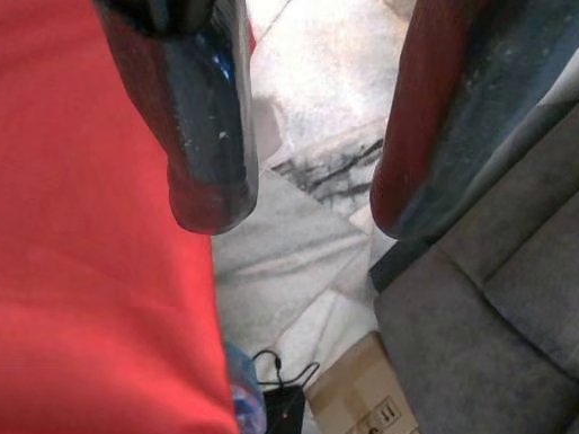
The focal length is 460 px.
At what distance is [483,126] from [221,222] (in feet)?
0.17

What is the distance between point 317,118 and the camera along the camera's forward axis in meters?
0.69

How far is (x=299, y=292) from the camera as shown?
842 millimetres

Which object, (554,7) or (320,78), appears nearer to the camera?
(554,7)

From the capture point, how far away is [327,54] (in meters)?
0.64

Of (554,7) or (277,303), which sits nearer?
(554,7)

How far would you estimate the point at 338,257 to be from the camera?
0.84 metres

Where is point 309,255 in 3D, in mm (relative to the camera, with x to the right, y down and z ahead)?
(35, 68, 819)

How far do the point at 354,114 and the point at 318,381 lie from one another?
0.54 m

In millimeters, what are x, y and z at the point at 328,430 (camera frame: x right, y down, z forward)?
(75, 415, 893)

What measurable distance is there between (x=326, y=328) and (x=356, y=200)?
0.878ft

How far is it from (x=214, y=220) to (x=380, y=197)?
37 millimetres

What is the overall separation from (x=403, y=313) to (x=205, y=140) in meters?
0.84

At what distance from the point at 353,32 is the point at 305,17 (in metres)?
0.07

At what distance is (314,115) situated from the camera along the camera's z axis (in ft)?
2.24

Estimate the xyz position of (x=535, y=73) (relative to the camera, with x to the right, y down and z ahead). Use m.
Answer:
(0.033, -0.019, 0.062)

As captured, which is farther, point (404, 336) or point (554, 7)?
point (404, 336)

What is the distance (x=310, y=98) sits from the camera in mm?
664

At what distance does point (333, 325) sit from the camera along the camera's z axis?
2.956 ft

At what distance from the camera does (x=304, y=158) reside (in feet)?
2.37

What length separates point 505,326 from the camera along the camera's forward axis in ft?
2.24
